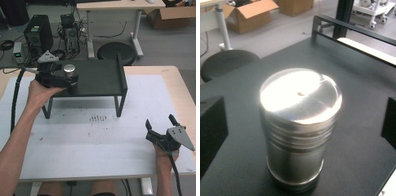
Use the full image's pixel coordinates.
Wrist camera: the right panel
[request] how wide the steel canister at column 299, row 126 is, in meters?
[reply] 0.032 m
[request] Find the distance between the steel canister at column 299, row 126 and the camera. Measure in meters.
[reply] 0.071 m
